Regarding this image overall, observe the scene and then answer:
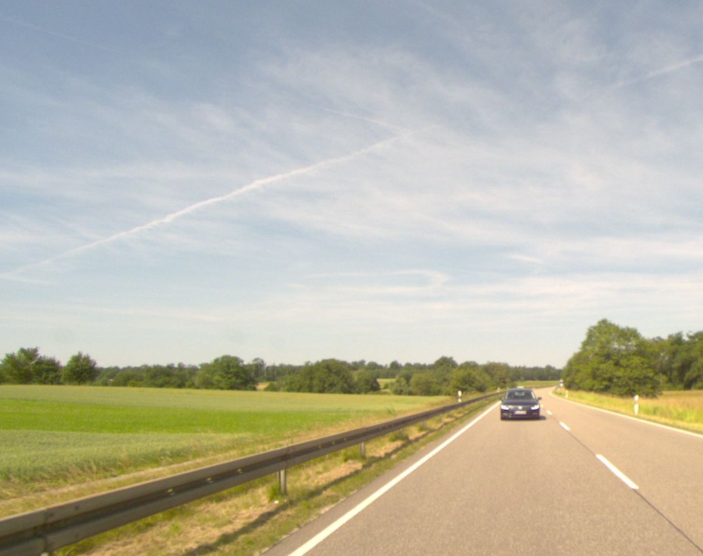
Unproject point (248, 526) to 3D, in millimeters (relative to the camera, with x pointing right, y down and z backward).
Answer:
(-1170, 2949, -6978)

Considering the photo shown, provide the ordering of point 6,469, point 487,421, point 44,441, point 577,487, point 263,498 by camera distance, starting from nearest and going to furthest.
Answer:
point 577,487 → point 263,498 → point 6,469 → point 487,421 → point 44,441

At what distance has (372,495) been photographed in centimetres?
889

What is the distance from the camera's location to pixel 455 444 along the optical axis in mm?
15656

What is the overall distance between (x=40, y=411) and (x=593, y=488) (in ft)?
233

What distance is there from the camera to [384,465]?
1164cm

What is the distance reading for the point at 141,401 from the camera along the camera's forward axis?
8895 centimetres

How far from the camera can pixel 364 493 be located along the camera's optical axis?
29.6 ft

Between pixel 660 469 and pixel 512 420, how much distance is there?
15.9 metres

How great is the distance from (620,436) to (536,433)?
290 cm

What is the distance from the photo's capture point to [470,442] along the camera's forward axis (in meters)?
16.1

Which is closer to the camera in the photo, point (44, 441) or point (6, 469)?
point (6, 469)

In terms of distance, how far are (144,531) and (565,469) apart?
756cm

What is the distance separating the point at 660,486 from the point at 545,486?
73.5 inches

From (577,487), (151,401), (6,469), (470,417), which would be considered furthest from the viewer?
(151,401)

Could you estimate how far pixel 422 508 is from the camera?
7.60 metres

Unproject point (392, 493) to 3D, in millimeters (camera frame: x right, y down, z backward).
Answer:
(657, 3404, -8909)

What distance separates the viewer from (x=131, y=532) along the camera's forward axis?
5.15 metres

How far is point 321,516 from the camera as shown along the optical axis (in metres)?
7.58

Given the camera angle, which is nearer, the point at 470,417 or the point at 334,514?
the point at 334,514

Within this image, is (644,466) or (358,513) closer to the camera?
(358,513)

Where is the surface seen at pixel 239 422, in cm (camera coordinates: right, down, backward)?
(-903, 1280, -5320)

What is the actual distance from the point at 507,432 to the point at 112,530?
16165 mm
